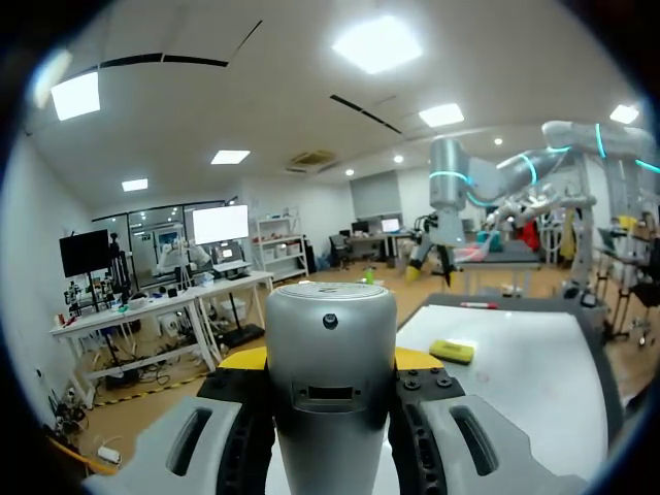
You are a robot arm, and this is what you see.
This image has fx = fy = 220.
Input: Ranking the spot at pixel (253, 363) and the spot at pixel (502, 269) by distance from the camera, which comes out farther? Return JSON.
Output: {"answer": "spot at pixel (502, 269)"}
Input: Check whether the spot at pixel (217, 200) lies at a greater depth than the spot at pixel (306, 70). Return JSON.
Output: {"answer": true}
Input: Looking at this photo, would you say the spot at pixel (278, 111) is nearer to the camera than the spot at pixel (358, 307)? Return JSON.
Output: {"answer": false}
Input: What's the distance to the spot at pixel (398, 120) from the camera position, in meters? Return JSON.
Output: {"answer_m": 2.76}
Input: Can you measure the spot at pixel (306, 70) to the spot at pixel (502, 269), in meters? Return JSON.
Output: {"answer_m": 2.40}
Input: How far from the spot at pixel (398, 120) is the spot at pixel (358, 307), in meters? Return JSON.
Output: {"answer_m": 3.52}
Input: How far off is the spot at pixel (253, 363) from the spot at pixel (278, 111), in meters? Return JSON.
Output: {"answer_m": 2.91}
